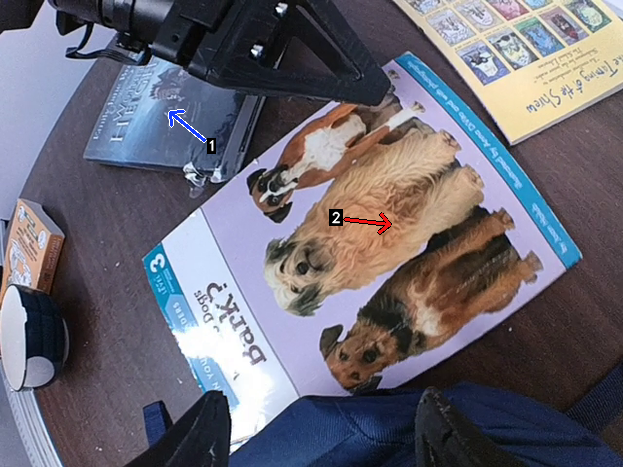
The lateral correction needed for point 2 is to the right.
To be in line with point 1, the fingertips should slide 12.0 cm to the left.
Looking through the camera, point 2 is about 16.9 cm away.
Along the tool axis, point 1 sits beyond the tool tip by 19.4 cm.
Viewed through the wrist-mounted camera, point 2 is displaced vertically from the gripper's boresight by 2.3 cm up.
